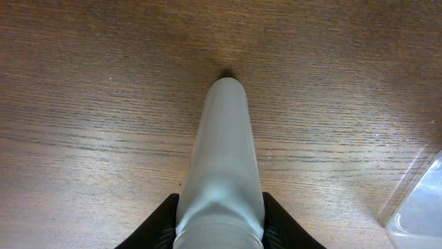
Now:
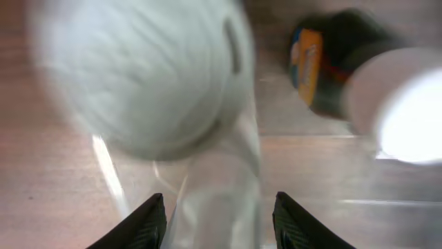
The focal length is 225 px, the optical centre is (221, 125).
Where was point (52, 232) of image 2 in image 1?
out of view
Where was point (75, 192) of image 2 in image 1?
out of view
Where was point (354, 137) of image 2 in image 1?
out of view
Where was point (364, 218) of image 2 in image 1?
out of view
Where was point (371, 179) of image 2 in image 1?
out of view
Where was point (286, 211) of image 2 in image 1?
on the gripper
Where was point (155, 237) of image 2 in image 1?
on the gripper
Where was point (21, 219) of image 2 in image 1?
out of view
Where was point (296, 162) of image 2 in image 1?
out of view
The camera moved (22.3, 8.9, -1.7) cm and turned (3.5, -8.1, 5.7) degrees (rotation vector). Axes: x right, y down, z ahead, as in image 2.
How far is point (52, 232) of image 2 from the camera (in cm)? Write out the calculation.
Match in image 1: out of view, so can't triangulate
Estimated depth ≈ 29.9 cm
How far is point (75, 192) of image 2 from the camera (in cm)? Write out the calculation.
Match in image 1: out of view, so can't triangulate
Estimated depth ≈ 25.9 cm
